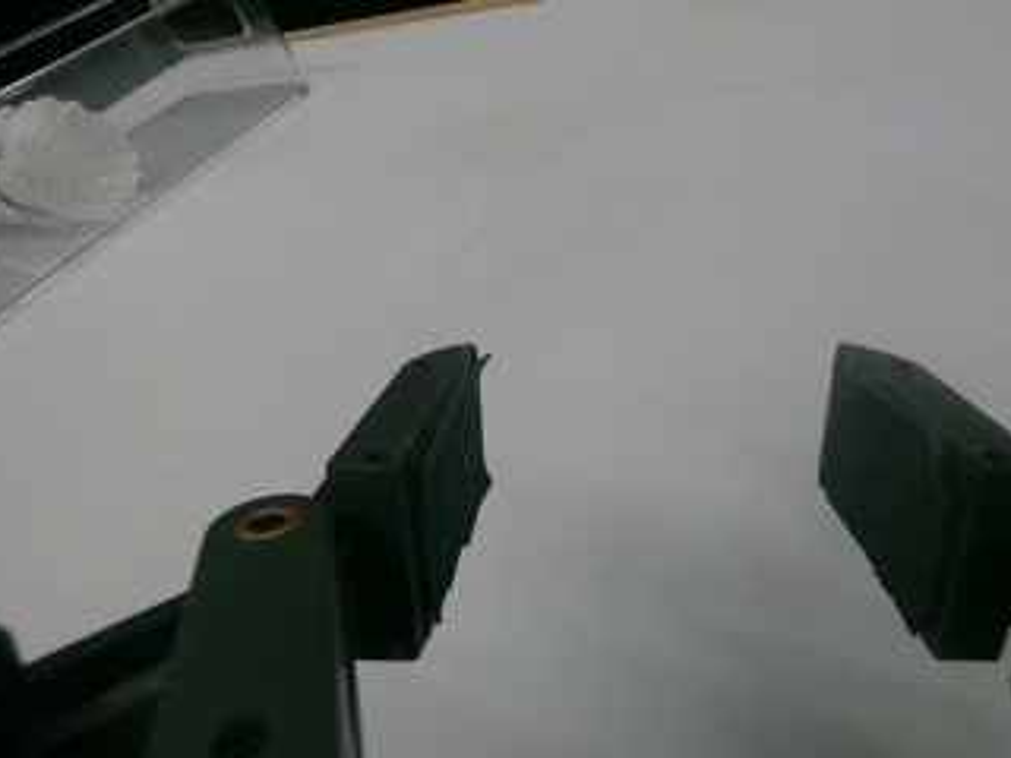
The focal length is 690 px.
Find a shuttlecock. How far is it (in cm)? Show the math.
Pixel: (39, 162)
Edges: (34, 102), (39, 222)
Apparent span = √((39 - 34)² + (222 - 102)²) = 120 px
Physical span ≈ 6.3 cm
Depth = focal length × physical span / apparent span = 690 × 6.3 / 120 = 36.2 cm
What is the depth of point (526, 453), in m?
0.174
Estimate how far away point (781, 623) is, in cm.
12.6
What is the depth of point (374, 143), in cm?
35.2
